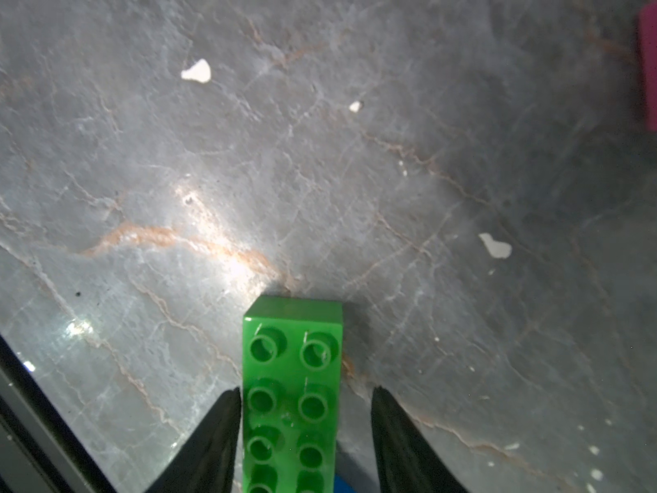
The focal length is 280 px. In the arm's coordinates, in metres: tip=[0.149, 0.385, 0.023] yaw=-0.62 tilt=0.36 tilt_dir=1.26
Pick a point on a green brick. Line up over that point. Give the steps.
Green brick: at (290, 329)
Spot straight below the gripper: (308, 403)
Offset right in the picture ≈ -0.006 m
Offset up in the picture ≈ 0.027 m
Picture right, in the arm's axes = (cos(yaw), sin(yaw)) = (cos(-0.62), sin(-0.62)) = (0.814, -0.581)
Picture up, in the arm's axes = (-sin(yaw), cos(yaw)) = (0.581, 0.814)
Move = offset right × picture right + offset up × picture up = -0.006 × (0.814, -0.581) + 0.027 × (0.581, 0.814) = (0.011, 0.025) m
New position = tip + move = (0.149, 0.385) + (0.011, 0.025) = (0.160, 0.410) m
Distance to move = √(0.011² + 0.025²) = 0.027 m
Lined up before the move (within 0.02 m)? 0.027 ≥ 0.02, so no
